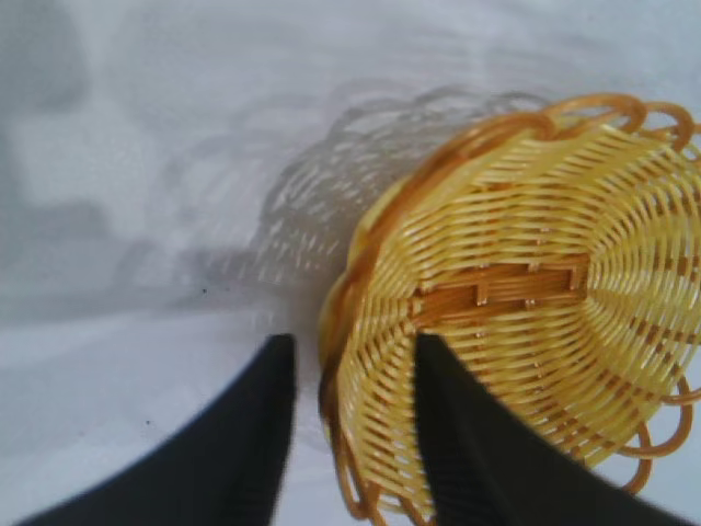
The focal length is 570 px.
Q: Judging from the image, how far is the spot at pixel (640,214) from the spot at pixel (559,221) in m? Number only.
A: 0.032
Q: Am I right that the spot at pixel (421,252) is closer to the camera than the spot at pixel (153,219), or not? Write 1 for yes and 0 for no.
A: 0
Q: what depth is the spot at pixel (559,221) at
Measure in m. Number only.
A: 0.192
